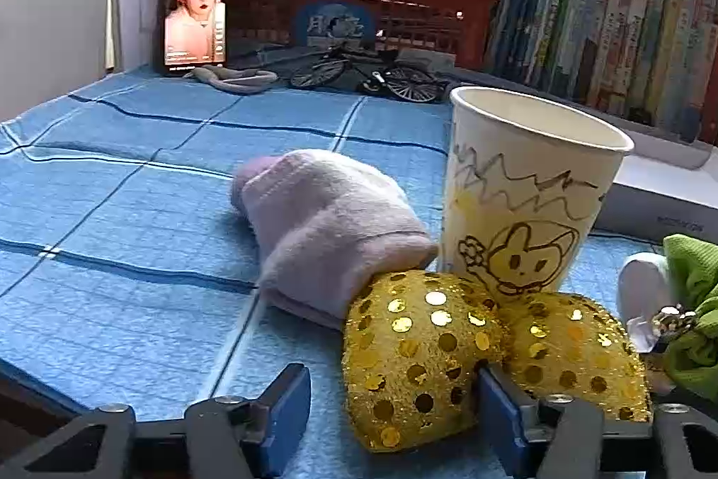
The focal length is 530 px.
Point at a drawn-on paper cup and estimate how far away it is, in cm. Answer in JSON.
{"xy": [532, 166], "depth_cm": 17.9}
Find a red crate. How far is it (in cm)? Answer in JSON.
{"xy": [430, 16], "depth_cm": 60.2}
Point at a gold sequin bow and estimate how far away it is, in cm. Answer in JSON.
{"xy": [418, 330], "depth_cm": 15.9}
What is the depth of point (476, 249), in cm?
20.4
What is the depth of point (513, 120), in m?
0.232
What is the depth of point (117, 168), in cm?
29.7
